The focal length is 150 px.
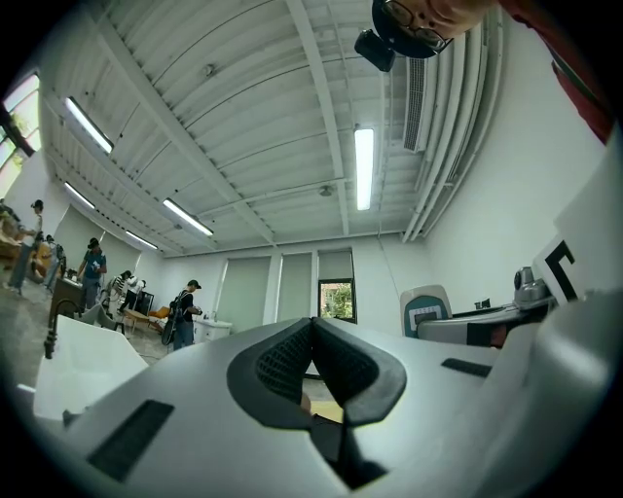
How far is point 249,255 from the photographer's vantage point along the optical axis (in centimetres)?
393.4

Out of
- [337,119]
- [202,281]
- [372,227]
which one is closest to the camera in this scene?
[337,119]

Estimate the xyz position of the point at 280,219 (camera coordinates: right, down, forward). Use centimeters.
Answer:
(-66.8, -61.6, 309.0)

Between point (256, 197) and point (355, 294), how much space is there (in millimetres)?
2614

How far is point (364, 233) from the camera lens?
3.085m

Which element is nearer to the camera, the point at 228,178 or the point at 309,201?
the point at 228,178

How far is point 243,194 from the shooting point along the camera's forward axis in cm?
240.8

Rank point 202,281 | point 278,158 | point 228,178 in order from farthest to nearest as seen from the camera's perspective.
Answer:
point 202,281 > point 228,178 > point 278,158

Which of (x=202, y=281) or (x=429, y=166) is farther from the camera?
(x=202, y=281)

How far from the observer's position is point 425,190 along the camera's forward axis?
171.8 cm

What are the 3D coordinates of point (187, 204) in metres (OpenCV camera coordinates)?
(-2.681, -0.933, 2.549)

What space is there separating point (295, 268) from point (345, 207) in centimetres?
189.9

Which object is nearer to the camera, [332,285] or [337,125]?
[337,125]

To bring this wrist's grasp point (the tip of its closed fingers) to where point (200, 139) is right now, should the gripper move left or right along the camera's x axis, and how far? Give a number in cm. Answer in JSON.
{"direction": "left", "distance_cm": 152.0}

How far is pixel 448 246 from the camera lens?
203.8 cm

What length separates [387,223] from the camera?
3.014 metres

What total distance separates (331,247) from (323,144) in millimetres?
2239

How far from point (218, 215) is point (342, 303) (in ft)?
11.036

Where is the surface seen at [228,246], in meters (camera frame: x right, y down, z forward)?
(-2.483, -0.040, 4.030)

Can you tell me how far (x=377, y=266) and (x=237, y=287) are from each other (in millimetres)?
3591

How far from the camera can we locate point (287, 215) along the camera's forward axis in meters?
2.955

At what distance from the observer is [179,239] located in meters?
3.926

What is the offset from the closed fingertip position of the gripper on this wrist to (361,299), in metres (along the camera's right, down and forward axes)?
(1.000, 0.990, 2.706)

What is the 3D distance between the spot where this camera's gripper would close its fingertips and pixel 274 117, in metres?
2.010

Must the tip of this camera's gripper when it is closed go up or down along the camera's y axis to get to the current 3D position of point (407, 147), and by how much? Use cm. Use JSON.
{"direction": "up", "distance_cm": 125.1}

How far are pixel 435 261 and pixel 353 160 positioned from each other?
248.9cm

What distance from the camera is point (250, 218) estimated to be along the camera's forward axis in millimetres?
2783
